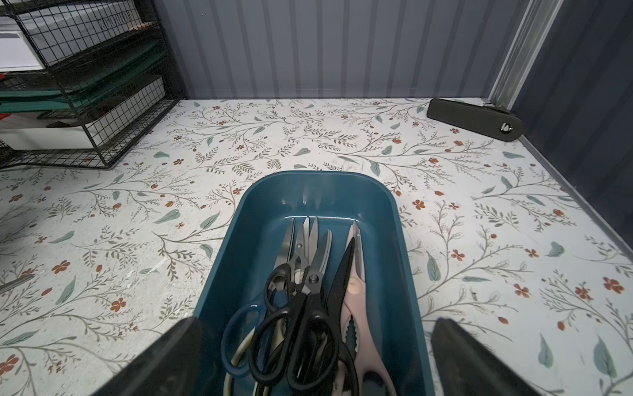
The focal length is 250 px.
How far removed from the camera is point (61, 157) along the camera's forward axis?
437 millimetres

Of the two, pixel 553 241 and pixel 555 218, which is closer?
pixel 553 241

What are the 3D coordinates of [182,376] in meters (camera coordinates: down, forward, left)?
(0.056, 0.085, 0.045)

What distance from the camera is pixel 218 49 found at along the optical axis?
558mm

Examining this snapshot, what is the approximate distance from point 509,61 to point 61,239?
838 mm

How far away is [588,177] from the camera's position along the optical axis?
0.39 m

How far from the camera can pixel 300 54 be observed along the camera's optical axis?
55.0 centimetres

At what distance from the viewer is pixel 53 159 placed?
0.44 metres

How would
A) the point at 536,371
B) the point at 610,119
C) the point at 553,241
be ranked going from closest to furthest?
the point at 536,371, the point at 553,241, the point at 610,119

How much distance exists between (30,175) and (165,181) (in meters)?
0.25

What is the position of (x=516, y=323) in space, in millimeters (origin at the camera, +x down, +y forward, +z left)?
(110, 234, -190)

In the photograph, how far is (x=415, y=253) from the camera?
0.29 meters

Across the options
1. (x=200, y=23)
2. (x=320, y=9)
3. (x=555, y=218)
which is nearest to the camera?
(x=555, y=218)

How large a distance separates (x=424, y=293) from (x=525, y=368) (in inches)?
3.53

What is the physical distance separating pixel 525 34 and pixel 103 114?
0.81 metres

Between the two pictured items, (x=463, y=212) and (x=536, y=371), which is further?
(x=463, y=212)

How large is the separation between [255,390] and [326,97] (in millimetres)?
567

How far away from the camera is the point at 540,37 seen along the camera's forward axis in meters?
0.47

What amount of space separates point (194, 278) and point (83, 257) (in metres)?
0.15

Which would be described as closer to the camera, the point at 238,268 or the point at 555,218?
the point at 238,268

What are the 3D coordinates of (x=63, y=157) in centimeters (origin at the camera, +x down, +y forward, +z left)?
(-6.7, 43.6, 44.8)

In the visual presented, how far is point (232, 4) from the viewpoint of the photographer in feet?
1.64

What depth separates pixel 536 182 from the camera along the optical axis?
360 mm
